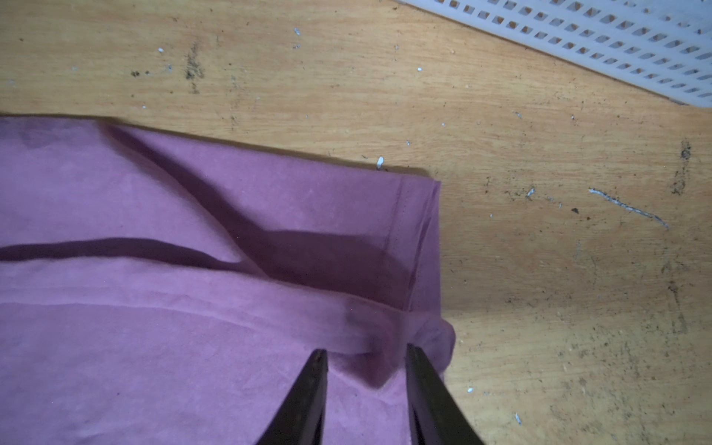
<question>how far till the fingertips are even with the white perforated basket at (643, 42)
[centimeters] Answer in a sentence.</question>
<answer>Moving straight along its axis, the tool tip reaches the level of the white perforated basket at (643, 42) after 12 cm.</answer>
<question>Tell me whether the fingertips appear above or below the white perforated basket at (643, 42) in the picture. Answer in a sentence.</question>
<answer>The fingertips appear below the white perforated basket at (643, 42) in the picture.</answer>
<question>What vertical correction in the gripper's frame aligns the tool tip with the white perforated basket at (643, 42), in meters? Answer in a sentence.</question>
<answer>The gripper's vertical error to the white perforated basket at (643, 42), expressed in its own frame, is 0.11 m up.</answer>
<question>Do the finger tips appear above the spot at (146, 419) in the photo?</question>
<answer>Yes.</answer>
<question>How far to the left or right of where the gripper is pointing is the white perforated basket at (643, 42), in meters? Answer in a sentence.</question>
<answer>The left/right gap between the gripper fingers and the white perforated basket at (643, 42) measures 0.17 m right.</answer>
